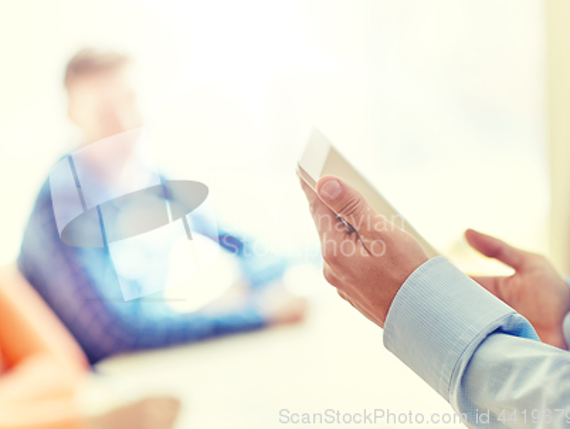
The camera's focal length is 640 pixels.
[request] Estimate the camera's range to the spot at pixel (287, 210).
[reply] 169 cm
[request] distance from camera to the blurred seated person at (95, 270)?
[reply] 158 cm
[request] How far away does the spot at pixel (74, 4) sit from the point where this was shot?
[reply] 159 cm
